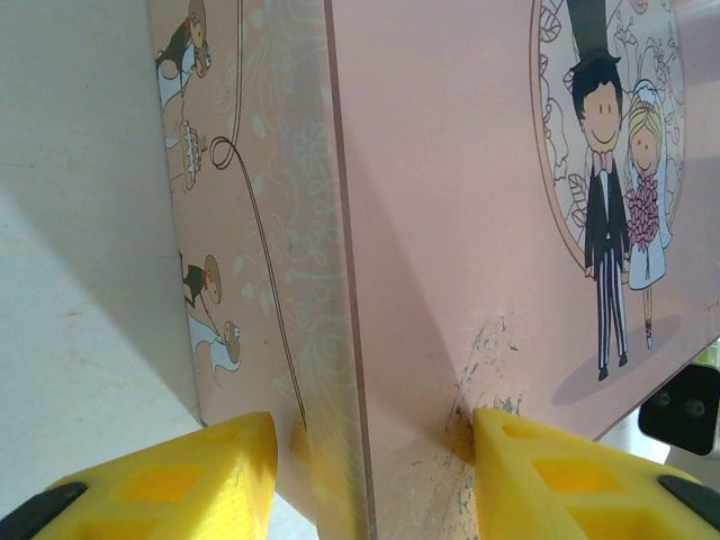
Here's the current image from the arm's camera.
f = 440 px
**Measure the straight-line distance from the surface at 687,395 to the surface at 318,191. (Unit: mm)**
Close to 229 mm.

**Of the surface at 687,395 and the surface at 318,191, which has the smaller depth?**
The surface at 318,191.

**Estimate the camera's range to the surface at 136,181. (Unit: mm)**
Looks like 127 mm.

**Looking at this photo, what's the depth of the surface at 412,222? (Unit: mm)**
79 mm or so.

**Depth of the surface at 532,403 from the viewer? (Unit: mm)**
It's roughly 106 mm from the lens.

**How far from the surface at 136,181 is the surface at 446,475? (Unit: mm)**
Estimated: 113 mm.

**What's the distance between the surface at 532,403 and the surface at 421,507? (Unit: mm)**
roughly 39 mm

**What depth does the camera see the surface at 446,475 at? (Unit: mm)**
Looks like 89 mm.

